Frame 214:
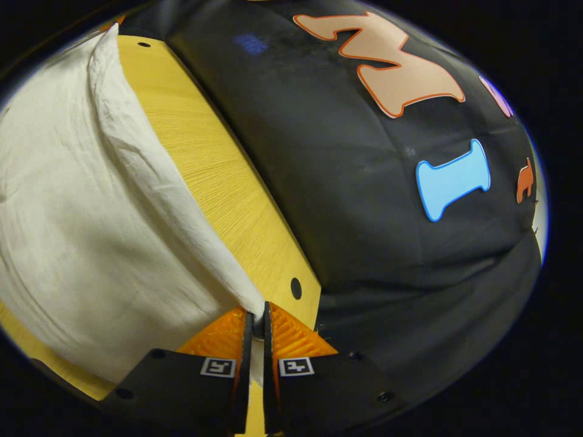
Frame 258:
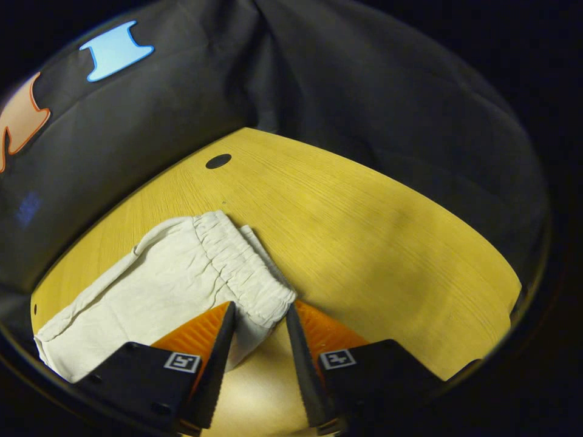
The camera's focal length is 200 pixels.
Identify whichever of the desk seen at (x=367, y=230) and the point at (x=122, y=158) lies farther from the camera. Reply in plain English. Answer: The farther one is the point at (x=122, y=158).
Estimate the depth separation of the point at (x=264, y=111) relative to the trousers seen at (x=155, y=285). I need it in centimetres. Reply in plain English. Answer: 33.7 centimetres.
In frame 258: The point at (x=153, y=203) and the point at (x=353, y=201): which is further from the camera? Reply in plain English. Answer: Looks like the point at (x=153, y=203).
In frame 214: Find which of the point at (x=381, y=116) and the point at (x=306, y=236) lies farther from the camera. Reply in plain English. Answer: That's the point at (x=306, y=236).
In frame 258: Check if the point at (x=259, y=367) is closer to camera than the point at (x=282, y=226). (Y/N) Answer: Y.
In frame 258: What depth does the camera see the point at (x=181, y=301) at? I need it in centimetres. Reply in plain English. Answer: 14.5 centimetres from the camera.
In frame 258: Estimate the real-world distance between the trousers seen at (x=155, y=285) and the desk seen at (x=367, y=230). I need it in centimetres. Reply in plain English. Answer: Straight line: 23.0 centimetres.
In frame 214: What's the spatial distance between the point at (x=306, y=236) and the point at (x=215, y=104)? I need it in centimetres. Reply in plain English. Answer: ~46.3 centimetres
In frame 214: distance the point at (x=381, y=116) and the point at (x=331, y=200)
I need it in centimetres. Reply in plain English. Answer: approx 24.9 centimetres
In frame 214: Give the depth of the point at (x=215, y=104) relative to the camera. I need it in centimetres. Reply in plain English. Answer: Looks like 39.1 centimetres.
